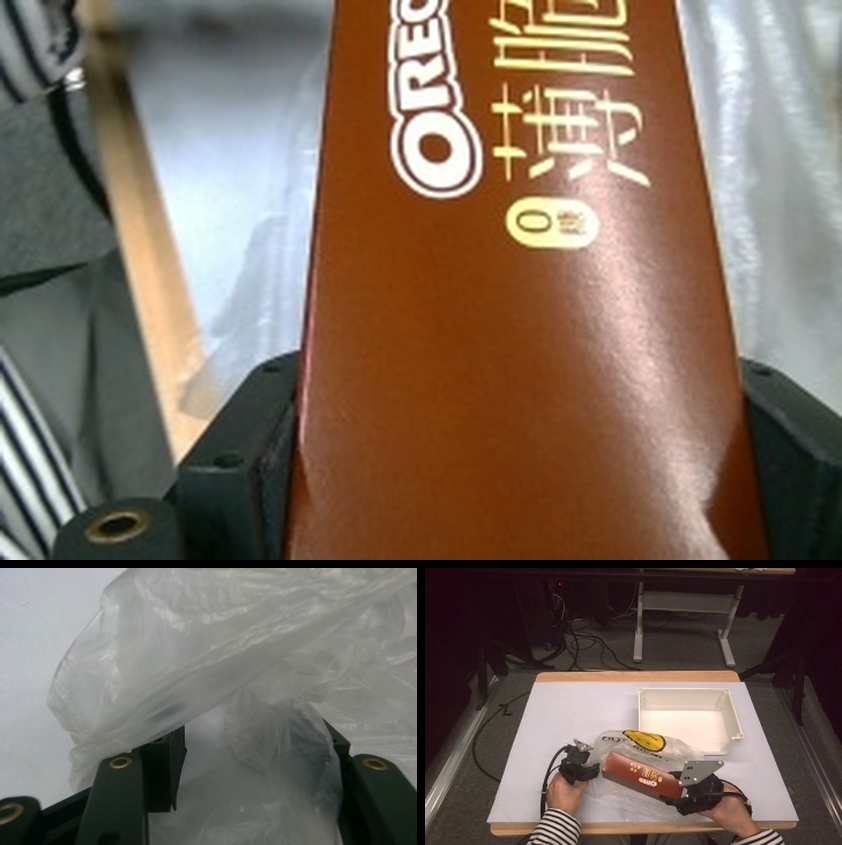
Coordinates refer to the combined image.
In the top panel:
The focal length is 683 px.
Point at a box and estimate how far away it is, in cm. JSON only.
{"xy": [515, 315], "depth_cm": 9.2}
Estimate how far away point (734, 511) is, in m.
0.083
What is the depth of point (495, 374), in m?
0.089
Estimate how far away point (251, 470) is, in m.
0.072
